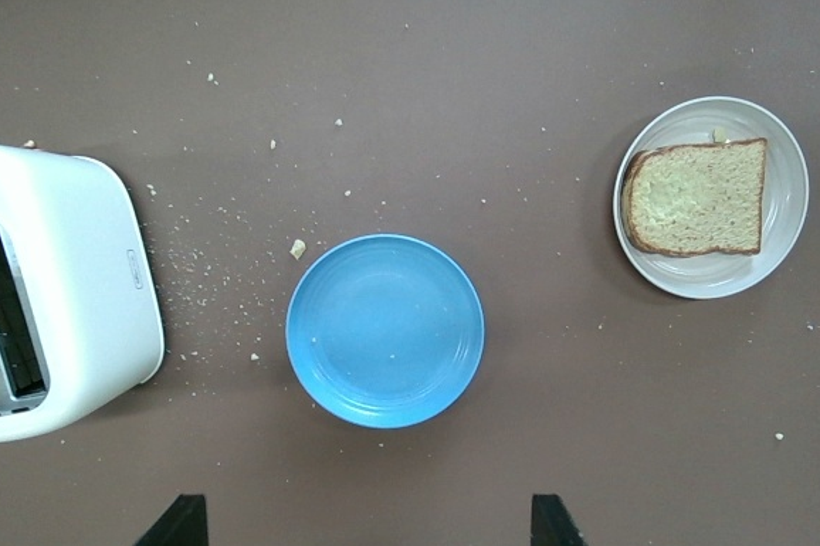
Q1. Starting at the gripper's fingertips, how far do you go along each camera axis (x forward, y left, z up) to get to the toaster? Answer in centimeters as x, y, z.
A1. 23.4, 25.2, 9.3

